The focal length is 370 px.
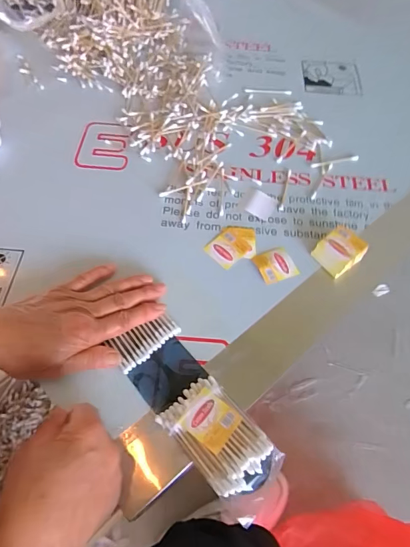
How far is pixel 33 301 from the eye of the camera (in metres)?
0.364

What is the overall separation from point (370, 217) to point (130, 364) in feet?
1.112

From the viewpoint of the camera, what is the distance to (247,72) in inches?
24.38

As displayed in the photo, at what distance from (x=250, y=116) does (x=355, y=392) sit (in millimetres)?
612

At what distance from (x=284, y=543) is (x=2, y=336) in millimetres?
522

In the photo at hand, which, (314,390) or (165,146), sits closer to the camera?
(165,146)

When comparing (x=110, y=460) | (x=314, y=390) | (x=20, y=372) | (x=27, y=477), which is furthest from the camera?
(x=314, y=390)

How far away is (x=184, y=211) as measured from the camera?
46.1 centimetres

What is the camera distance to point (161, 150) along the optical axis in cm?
50.5

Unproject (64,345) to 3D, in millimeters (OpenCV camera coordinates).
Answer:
(-125, 64, 334)

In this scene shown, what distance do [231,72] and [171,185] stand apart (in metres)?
0.273

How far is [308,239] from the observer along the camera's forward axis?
0.447m

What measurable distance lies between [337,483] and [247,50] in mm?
814

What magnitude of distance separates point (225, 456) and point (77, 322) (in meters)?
0.175

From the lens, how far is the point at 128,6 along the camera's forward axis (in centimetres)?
63.5

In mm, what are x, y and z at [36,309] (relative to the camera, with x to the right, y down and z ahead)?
(-159, 34, 353)

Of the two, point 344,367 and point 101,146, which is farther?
point 344,367

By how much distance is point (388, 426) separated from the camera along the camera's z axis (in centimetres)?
78.2

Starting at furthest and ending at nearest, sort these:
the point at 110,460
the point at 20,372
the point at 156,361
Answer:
the point at 156,361, the point at 20,372, the point at 110,460

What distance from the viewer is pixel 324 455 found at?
0.741m

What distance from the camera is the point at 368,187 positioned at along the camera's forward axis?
0.496 metres

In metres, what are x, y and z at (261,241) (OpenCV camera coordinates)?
(0.067, -0.039, 0.446)

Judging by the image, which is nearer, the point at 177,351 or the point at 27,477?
the point at 27,477
